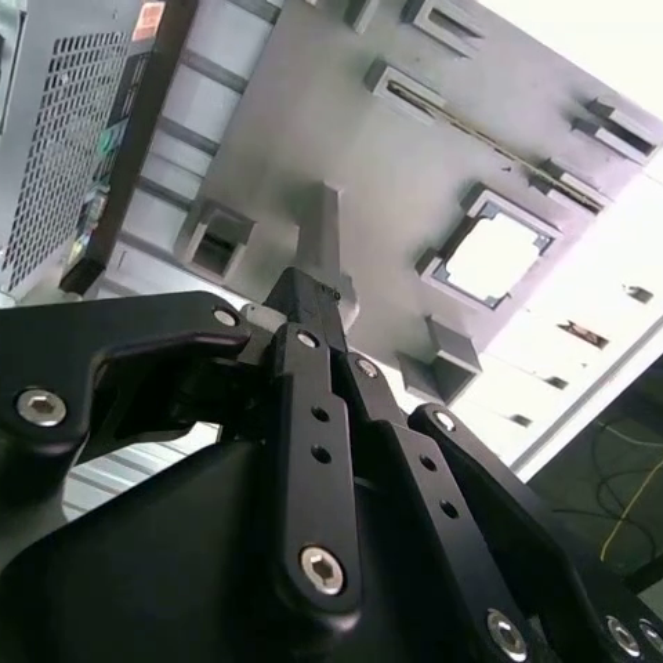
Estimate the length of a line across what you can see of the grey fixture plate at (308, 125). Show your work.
True span ≈ 21.5 cm
Edges: (244, 95), (569, 247)
Apparent span = √((569 − 244)² + (247 − 95)²) = 359 px
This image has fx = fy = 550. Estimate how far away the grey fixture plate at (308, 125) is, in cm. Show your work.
Depth = focal length × true span / apparent span = 550 × 21.5 / 359 = 32.9 cm
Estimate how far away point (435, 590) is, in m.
0.072
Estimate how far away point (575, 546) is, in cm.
9.4
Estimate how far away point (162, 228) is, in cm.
35.8
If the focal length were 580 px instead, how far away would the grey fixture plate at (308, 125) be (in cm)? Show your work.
Depth = focal length × true span / apparent span = 580 × 21.5 / 359 = 34.7 cm
